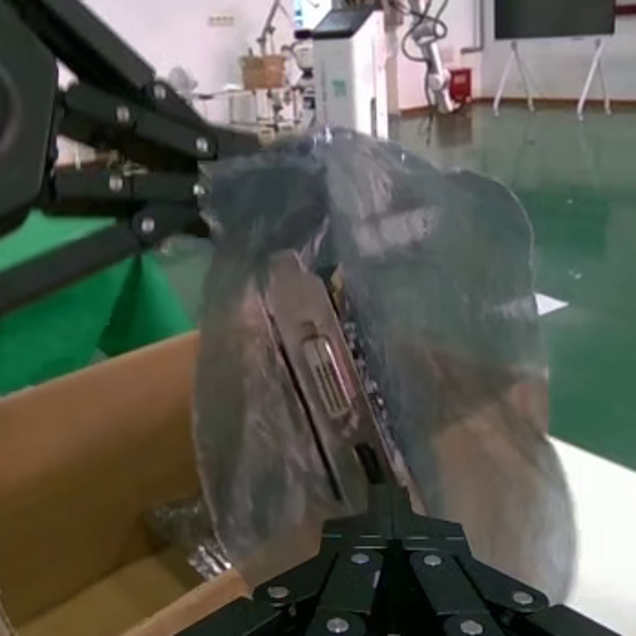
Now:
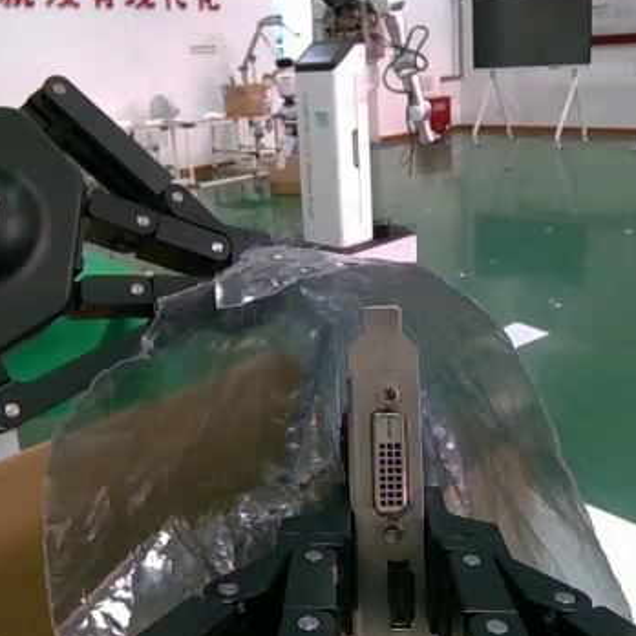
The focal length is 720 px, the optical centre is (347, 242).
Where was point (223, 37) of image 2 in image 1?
[242, 8]
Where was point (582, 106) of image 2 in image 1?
[604, 78]
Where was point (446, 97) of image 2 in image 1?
[467, 69]
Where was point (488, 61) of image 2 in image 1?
[510, 31]
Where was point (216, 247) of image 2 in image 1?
[201, 145]
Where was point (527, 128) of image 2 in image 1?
[548, 101]
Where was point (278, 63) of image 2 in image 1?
[297, 34]
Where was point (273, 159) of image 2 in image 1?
[291, 132]
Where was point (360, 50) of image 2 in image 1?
[379, 17]
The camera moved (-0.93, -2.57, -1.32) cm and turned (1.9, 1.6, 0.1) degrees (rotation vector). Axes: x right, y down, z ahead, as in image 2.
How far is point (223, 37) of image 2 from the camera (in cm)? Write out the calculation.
In image 1: (242, 8)
Lens distortion: small
Corrected for the turn = (242, 8) rotated by (-1.9, -1.6, -0.1) degrees = (222, 33)
Shift in y = 33 - 37 = -4 px, too small to triangulate
Estimated depth ≈ 604.9 cm
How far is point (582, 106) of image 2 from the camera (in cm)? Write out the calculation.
In image 1: (604, 78)
Lens distortion: small
Corrected for the turn = (604, 78) rotated by (-1.9, -1.6, -0.1) degrees = (580, 104)
Shift in x = 580 - 582 = -2 px, too small to triangulate
Estimated depth ≈ 670.1 cm
